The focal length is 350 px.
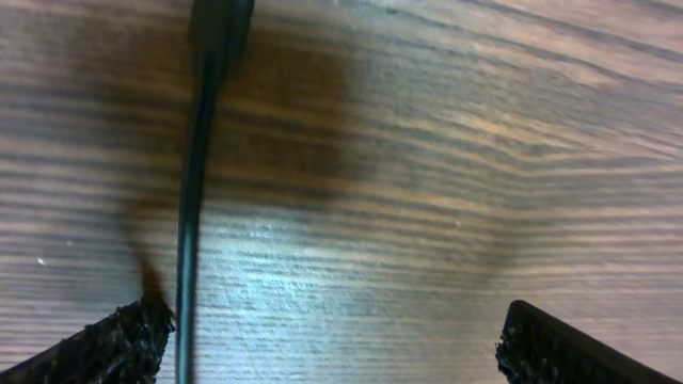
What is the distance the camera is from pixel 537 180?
0.102 m

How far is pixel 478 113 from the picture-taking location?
0.299ft

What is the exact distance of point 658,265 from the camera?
0.401ft

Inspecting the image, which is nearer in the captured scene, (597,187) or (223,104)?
(223,104)

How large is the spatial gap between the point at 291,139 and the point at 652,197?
11.7 cm

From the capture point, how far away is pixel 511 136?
9.5cm

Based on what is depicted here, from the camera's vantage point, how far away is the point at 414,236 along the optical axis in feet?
0.336

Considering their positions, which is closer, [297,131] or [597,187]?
[297,131]

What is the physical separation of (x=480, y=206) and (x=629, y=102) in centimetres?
5.0

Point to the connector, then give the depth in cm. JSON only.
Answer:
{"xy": [218, 26], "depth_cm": 7.5}

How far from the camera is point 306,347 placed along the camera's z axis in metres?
0.111

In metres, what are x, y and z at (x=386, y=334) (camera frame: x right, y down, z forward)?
(0.016, 0.048, 0.115)

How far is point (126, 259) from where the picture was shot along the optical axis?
3.60 inches

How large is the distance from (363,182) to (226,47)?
0.047m

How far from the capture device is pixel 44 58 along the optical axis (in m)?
0.073

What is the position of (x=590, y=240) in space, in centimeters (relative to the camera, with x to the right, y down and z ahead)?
(8.3, 1.7, 11.3)

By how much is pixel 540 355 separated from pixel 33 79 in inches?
5.05

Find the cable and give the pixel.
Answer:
(191, 223)
